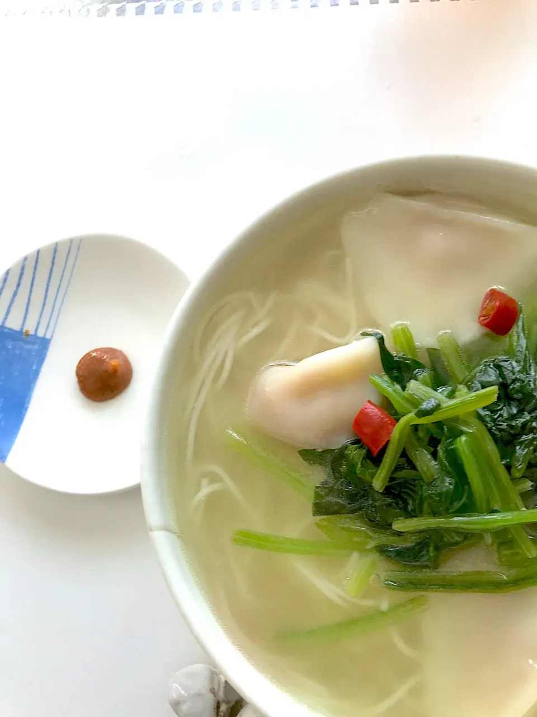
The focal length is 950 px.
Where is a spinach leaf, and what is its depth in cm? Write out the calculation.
Location: (395, 361)
Opposite edges: (362, 331), (412, 377)
Apparent size = sqrt((412 - 362)**2 + (377 - 331)**2) = 68 px
True size ~ 2.2 cm
Depth = focal length * true size / apparent size = 950 * 2.2 / 68 = 30.7 cm
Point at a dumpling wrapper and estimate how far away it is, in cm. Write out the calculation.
Location: (316, 396)
Opposite edges: (255, 424), (380, 363)
Apparent size = sqrt((380 - 255)**2 + (424 - 363)**2) = 139 px
True size ~ 4.5 cm
Depth = focal length * true size / apparent size = 950 * 4.5 / 139 = 30.8 cm
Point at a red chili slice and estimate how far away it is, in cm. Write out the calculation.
Location: (373, 425)
Opposite edges: (367, 401), (378, 452)
Apparent size = sqrt((378 - 367)**2 + (452 - 401)**2) = 52 px
True size ~ 1.6 cm
Depth = focal length * true size / apparent size = 950 * 1.6 / 52 = 29.2 cm
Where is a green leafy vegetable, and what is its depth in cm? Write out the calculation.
Location: (357, 624)
Opposite edges: (279, 641), (427, 606)
Apparent size = sqrt((427 - 279)**2 + (641 - 606)**2) = 152 px
True size ~ 4.8 cm
Depth = focal length * true size / apparent size = 950 * 4.8 / 152 = 30.0 cm
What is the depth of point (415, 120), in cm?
36.9
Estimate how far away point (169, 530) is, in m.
0.291
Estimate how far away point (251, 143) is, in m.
0.372
